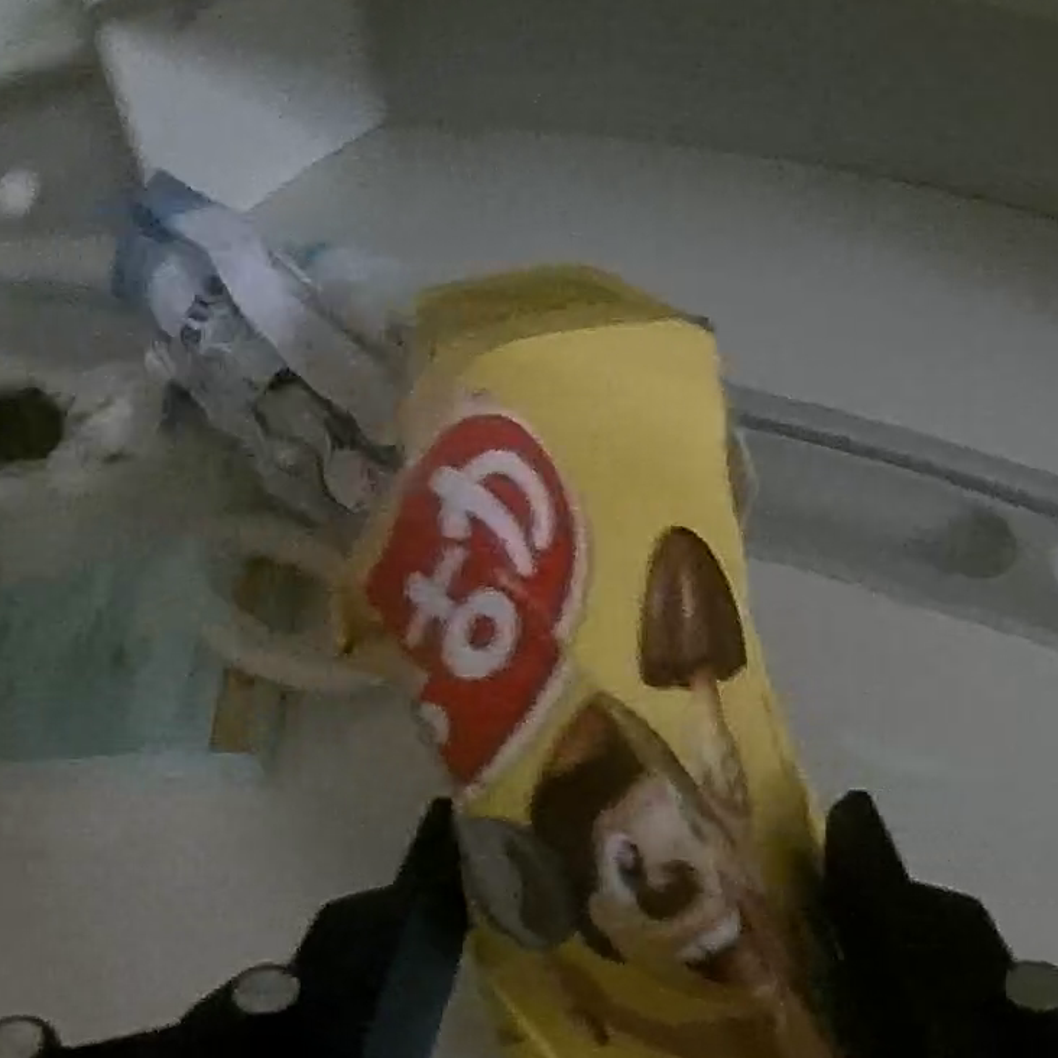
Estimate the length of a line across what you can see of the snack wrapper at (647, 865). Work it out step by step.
True size ≈ 4.3 cm
Edge pixels: (474, 922), (814, 812)
Size in the image = √((814 − 474)² + (922 − 812)²) = 357 px
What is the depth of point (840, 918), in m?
0.097
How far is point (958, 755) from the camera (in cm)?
17.8
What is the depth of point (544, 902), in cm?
9.7
